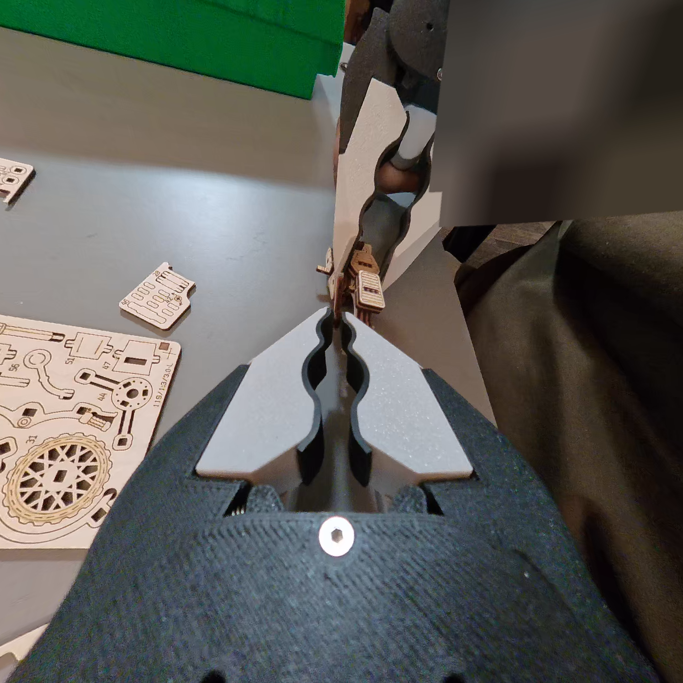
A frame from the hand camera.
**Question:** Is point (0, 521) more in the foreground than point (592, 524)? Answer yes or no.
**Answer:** yes

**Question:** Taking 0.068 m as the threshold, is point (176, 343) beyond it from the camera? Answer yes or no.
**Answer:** yes

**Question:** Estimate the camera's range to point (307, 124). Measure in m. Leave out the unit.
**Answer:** 0.283

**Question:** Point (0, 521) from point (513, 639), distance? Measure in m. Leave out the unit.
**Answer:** 0.167

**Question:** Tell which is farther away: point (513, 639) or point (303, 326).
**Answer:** point (303, 326)

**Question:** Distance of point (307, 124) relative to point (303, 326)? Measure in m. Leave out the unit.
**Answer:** 0.266

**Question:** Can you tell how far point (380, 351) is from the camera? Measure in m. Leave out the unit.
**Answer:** 0.103

